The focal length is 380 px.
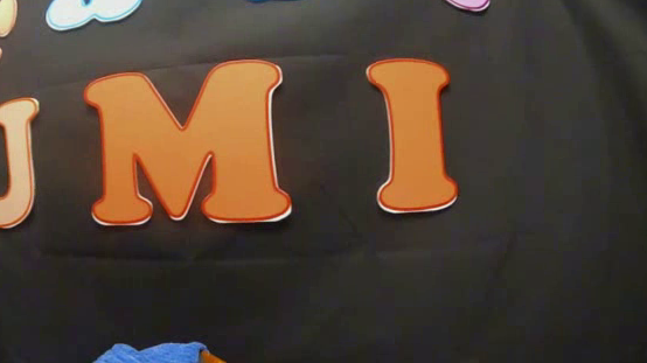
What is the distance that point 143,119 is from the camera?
66.3cm

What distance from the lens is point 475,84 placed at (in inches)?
29.08

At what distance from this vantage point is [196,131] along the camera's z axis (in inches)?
26.57

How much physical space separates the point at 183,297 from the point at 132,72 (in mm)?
539

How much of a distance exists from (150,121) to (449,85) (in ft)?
2.018

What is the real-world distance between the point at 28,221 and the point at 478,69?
42.42 inches

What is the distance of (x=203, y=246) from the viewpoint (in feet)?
2.236

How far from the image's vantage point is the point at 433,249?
72.7 cm

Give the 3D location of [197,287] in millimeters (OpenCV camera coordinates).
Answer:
(-237, 241, 680)

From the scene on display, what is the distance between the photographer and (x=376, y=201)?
713 mm

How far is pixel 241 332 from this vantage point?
688 millimetres

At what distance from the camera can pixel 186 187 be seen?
2.210 ft

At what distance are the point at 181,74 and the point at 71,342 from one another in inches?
29.00

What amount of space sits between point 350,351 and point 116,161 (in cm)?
66.1

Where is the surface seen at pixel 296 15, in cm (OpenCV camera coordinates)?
(-2.8, -37.9, 70.1)

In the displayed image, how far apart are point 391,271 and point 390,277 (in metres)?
0.013

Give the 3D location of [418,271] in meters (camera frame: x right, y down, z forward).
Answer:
(0.203, 0.194, 0.725)

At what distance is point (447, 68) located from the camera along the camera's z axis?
73.1 cm
